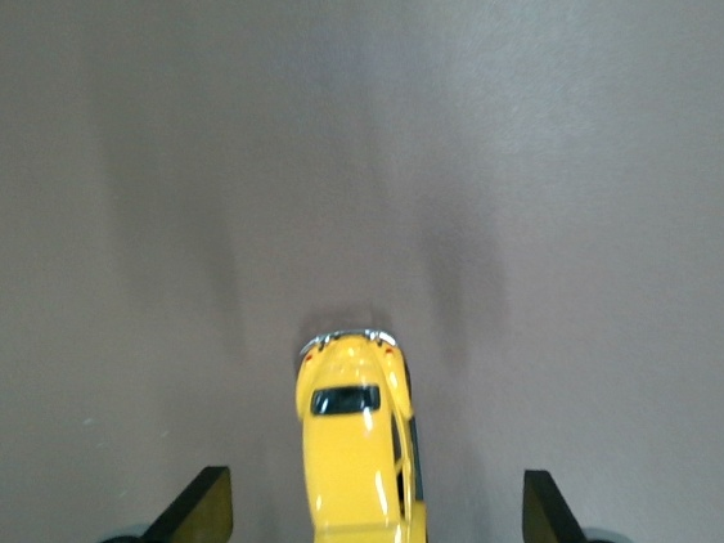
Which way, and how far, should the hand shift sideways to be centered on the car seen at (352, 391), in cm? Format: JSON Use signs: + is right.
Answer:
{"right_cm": -1.2}
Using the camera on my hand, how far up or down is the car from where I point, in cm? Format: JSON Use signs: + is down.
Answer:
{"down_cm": -2.3}
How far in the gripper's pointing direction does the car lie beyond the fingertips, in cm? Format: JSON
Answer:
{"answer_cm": 2.4}
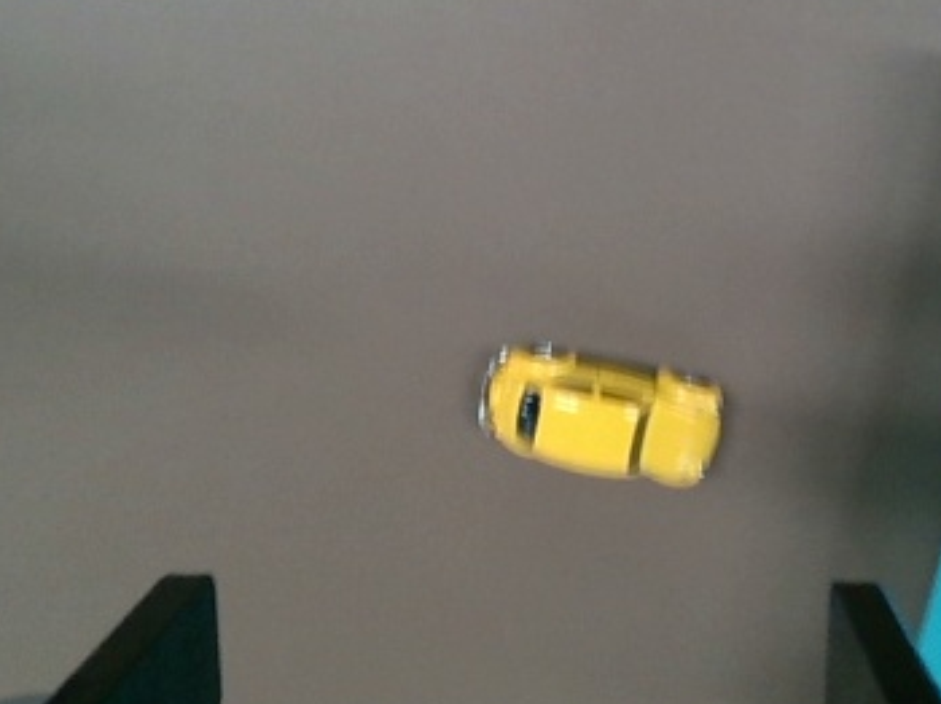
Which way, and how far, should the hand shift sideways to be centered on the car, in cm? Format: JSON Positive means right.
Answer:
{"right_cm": 0.7}
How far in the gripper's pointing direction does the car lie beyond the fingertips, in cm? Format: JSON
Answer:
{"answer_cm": 28.3}
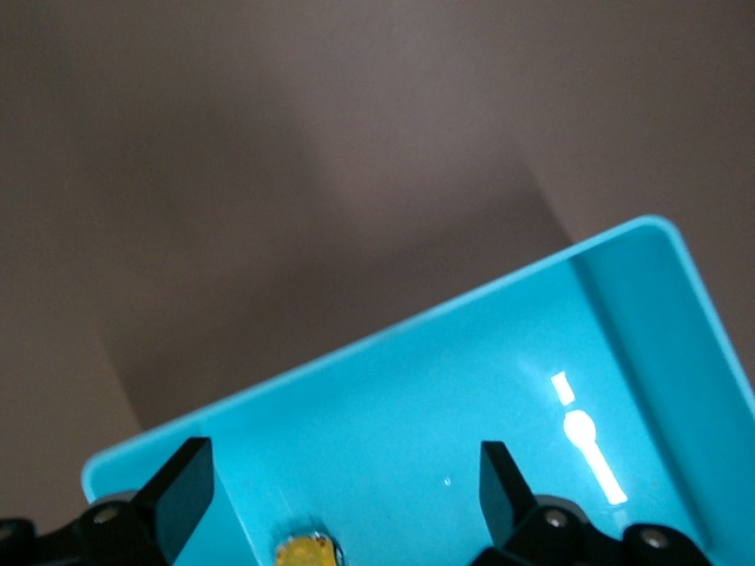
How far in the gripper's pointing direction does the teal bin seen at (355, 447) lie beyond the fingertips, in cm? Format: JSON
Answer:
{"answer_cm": 15.4}
